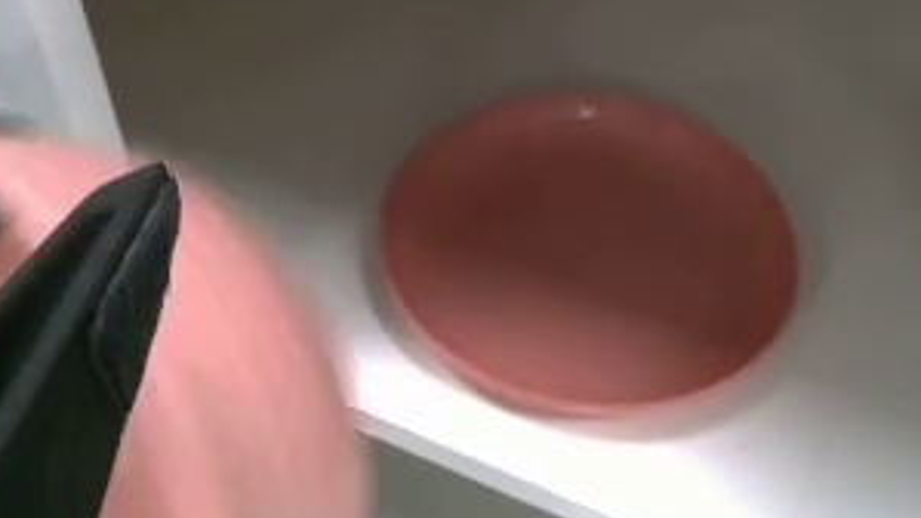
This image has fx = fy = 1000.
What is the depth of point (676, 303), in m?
0.363
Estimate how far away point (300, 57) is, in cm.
46.0
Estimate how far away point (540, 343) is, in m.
0.354
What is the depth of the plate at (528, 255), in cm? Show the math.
True span ≈ 15.7 cm
Opposite edges: (374, 255), (796, 255)
Span in the image = 796 − 374 = 422 px
Depth = focal length × true span ÷ span in the image = 1000 × 15.7 ÷ 422 = 37.2 cm
